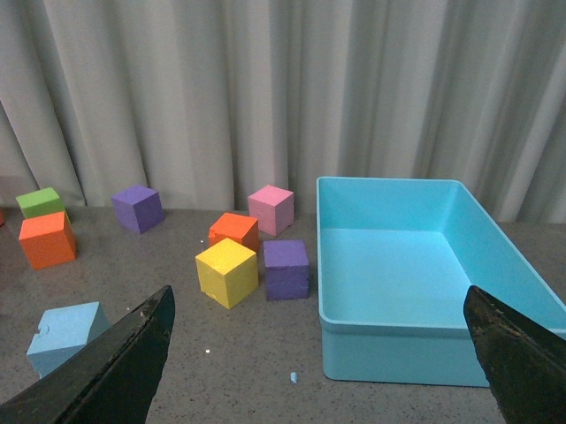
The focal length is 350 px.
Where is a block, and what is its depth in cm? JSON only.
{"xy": [226, 267], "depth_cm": 45.5}
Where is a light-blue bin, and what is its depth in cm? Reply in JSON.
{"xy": [405, 245], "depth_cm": 60.4}
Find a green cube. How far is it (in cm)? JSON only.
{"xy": [42, 202], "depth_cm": 62.6}
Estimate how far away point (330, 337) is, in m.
0.343
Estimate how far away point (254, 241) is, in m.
0.562
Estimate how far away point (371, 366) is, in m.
0.359
